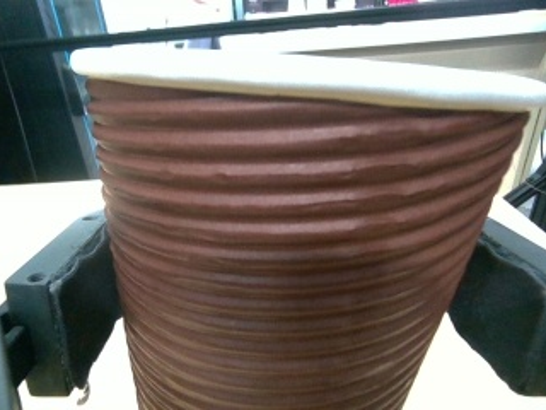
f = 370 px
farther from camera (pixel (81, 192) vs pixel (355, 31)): Pixel (355, 31).
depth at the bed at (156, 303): No bed in view.
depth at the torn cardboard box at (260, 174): Not in this picture.
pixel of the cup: (314, 238)
